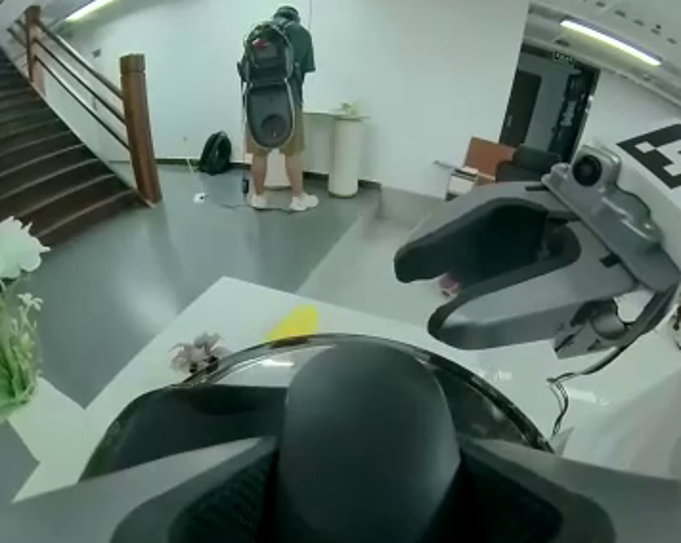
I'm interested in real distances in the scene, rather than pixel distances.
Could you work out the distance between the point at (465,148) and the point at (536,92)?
3.85 m

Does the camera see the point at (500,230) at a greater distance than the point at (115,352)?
nope

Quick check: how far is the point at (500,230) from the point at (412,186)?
2.95 m

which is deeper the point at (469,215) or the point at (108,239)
the point at (108,239)

